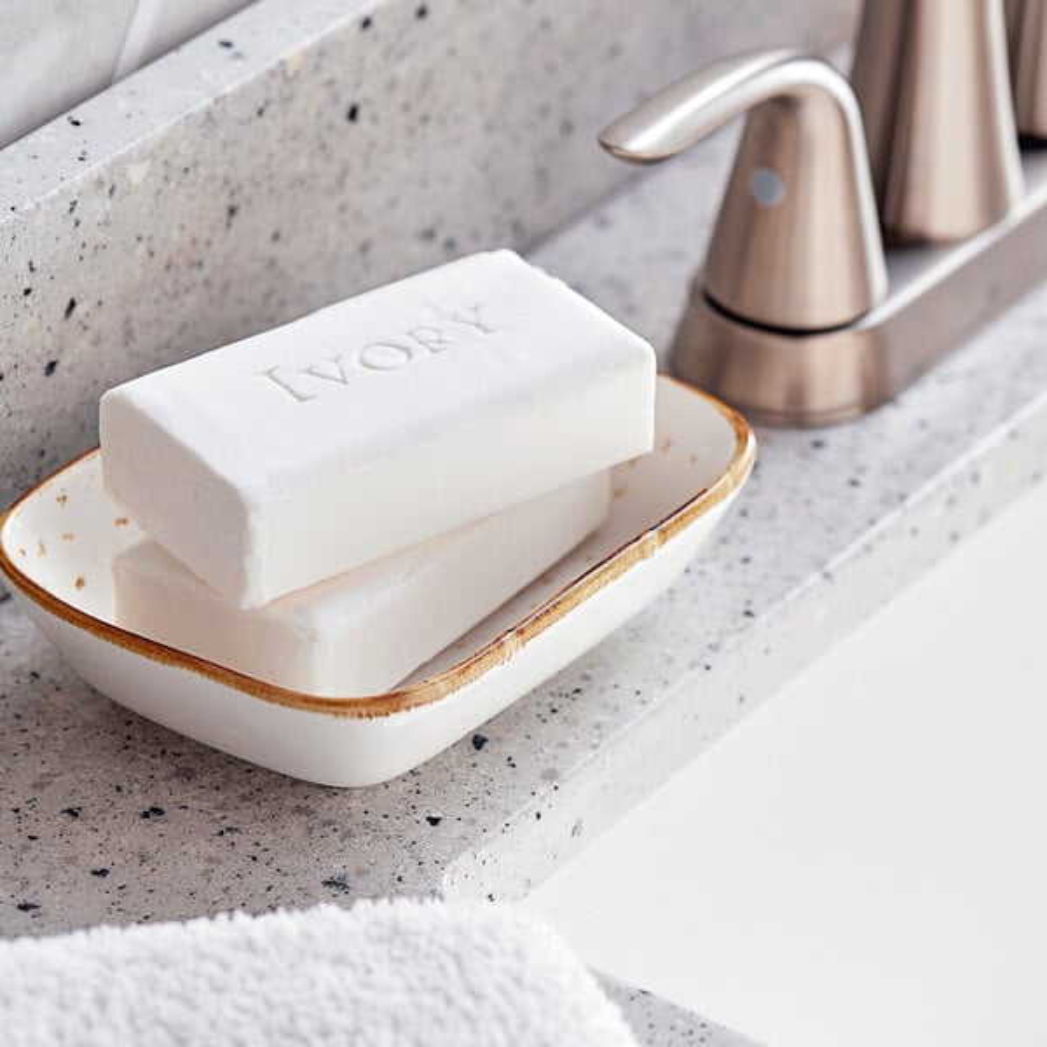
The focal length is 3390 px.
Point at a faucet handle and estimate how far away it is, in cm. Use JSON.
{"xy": [775, 187], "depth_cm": 69.7}
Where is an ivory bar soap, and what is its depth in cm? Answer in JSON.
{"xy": [377, 424], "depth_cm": 58.3}
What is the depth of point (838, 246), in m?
0.70
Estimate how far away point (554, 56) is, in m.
0.74
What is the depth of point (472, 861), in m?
0.60
